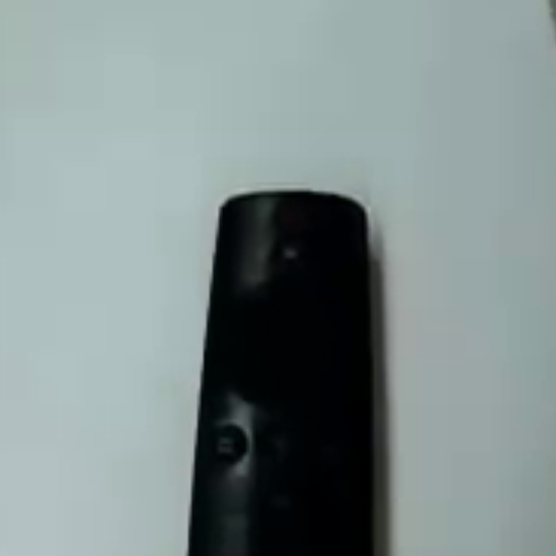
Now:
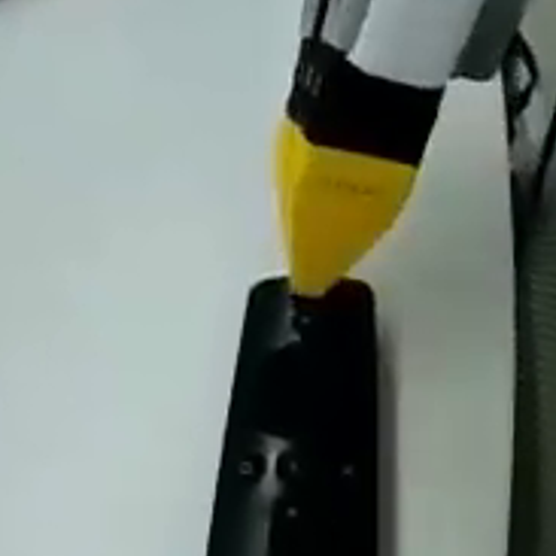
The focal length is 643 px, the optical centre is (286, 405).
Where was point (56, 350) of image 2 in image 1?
[73, 296]
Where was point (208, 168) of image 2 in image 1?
[212, 49]
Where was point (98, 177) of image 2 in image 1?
[85, 71]
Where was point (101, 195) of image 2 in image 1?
[92, 93]
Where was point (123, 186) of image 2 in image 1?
[115, 80]
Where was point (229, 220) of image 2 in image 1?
[249, 113]
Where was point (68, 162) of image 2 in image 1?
[45, 55]
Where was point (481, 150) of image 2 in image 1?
[516, 18]
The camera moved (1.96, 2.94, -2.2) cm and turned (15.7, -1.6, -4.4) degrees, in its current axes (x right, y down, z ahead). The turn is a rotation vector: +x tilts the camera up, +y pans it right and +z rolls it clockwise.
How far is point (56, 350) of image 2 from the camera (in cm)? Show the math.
Same point in image 1: (73, 296)
Lens distortion: too large to triangulate
Depth ~ 19.0 cm
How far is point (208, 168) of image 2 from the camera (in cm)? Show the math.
Same point in image 1: (212, 49)
Lens distortion: too large to triangulate
Depth ~ 24.9 cm
